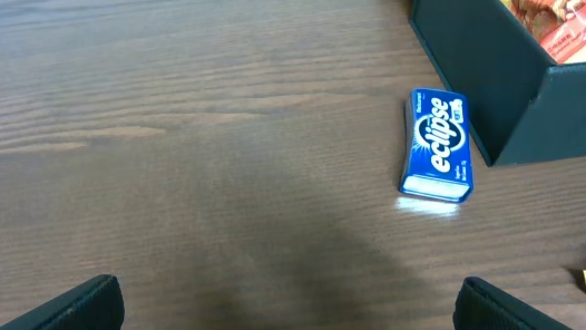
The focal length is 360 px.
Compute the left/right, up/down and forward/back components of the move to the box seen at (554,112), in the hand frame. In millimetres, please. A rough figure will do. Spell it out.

Right one hundred forty-eight millimetres, up thirteen millimetres, forward one hundred twenty-one millimetres.

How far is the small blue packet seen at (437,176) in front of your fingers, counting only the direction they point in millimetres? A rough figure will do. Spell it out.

One hundred sixteen millimetres.

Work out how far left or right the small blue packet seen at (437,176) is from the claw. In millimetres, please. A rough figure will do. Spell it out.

Right eighty-eight millimetres.

